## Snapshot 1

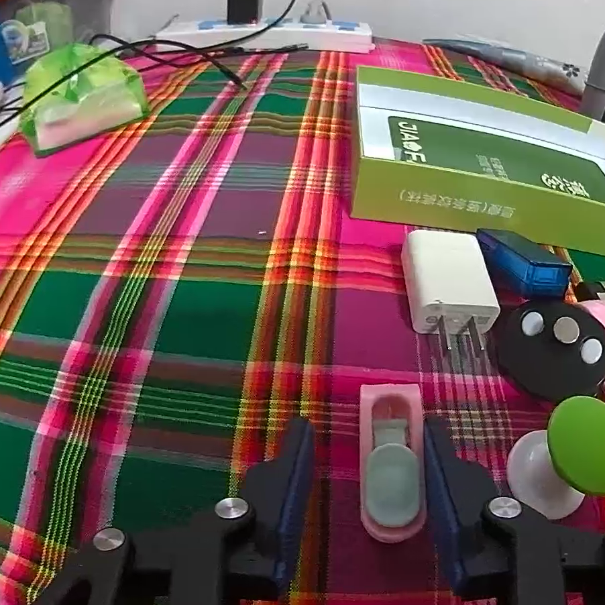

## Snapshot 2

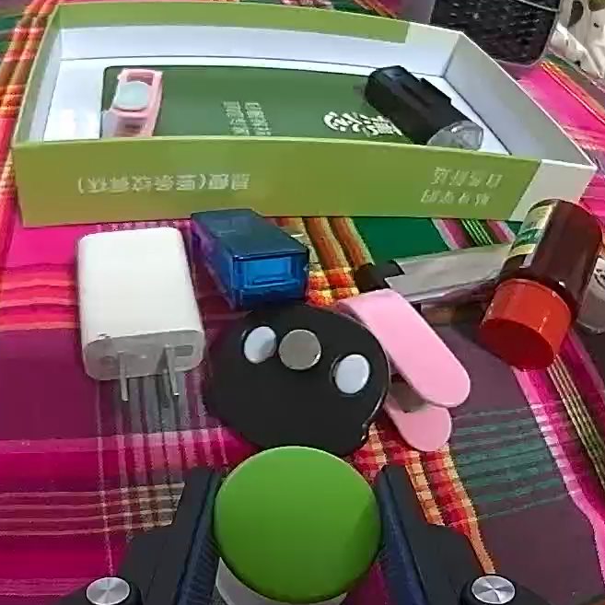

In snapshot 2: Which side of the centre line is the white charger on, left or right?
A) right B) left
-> B) left
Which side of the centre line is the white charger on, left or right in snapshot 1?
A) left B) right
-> B) right
